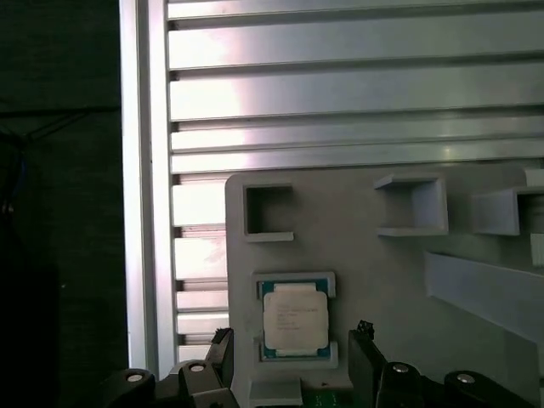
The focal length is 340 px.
Along the camera's viewing axis, pixel (51, 96) is 1134 mm out.
Relative to the camera, pixel (339, 268) sits at a depth of 241 mm.
Going straight from pixel (339, 268) to pixel (483, 264) covers 92 mm.
